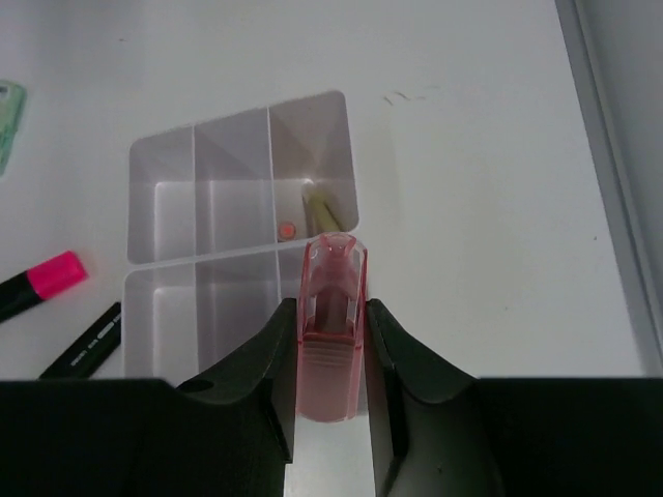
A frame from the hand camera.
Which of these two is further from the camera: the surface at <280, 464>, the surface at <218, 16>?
surface at <218, 16>
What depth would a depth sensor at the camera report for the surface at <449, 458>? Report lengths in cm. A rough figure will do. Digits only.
5
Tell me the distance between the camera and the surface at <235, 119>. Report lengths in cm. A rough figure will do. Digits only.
27
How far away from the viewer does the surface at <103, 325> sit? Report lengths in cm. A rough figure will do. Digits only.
31
